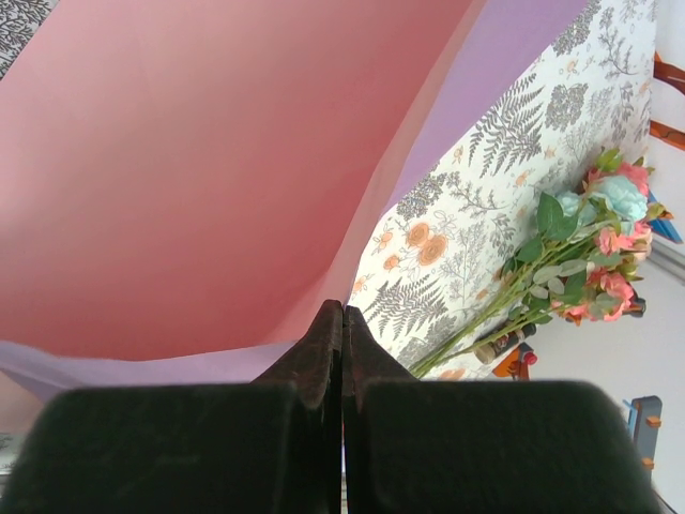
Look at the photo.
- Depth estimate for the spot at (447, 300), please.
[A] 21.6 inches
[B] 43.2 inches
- A
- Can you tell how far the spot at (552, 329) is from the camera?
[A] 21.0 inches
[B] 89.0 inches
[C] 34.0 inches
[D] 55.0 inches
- C
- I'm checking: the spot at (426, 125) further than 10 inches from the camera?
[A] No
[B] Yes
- B
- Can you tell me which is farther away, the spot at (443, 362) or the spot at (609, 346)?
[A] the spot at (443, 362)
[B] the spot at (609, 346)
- B
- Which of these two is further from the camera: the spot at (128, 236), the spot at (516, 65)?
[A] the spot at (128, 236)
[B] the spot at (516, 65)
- B
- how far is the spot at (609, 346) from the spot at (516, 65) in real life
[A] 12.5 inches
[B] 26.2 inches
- B
